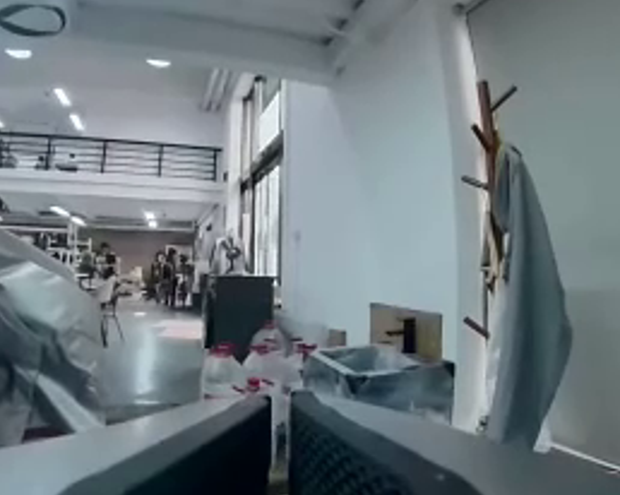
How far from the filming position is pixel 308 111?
320.4 centimetres

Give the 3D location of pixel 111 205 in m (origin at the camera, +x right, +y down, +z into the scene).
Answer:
(-2.673, -0.540, 4.469)

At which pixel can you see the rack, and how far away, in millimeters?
(493,188), 872 millimeters

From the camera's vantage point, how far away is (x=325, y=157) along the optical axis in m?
2.860

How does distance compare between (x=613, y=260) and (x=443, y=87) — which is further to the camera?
(x=443, y=87)

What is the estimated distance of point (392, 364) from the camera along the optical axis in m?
1.747

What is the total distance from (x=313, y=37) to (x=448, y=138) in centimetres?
156.2

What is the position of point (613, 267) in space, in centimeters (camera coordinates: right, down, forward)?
(109.7, 9.2, 112.2)

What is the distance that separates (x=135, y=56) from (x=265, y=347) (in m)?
2.218

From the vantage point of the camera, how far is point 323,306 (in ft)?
9.362

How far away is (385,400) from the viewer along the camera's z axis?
4.626 feet

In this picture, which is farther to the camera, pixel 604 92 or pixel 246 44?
pixel 246 44

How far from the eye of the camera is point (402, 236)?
1.938 metres

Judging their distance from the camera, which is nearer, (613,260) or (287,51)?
(613,260)

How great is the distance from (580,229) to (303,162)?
2434mm

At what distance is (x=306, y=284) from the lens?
3185 mm

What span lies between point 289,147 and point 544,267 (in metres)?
3.306

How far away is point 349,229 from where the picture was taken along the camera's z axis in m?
2.473
